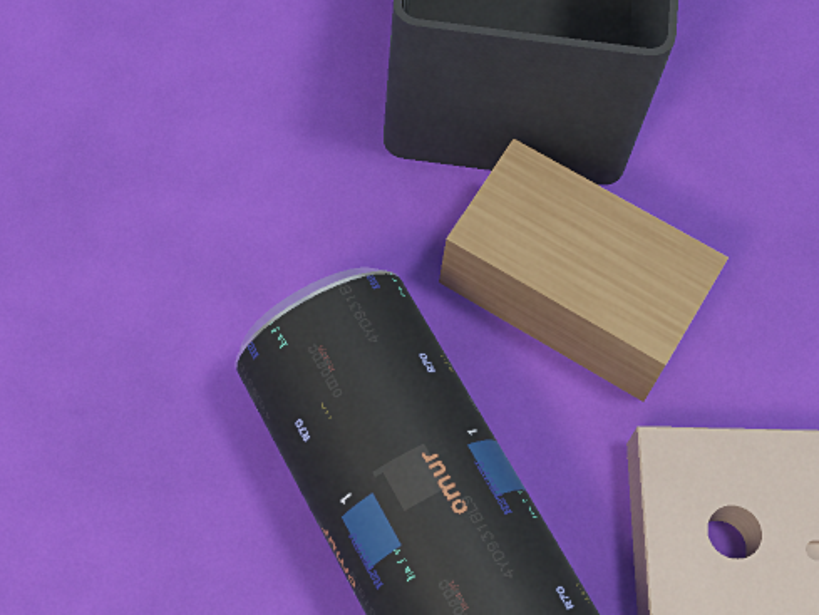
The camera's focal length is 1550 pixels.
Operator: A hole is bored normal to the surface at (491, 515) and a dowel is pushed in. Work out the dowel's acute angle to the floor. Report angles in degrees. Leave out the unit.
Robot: 67
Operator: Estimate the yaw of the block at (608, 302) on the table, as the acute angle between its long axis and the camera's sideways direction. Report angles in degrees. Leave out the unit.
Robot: 32
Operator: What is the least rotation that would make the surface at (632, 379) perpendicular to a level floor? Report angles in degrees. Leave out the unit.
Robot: 0
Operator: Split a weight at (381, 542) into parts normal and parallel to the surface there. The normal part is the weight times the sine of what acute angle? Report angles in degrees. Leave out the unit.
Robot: 50
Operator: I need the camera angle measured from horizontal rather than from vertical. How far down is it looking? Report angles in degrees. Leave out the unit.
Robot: 68
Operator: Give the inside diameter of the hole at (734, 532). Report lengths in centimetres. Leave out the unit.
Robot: 1.5
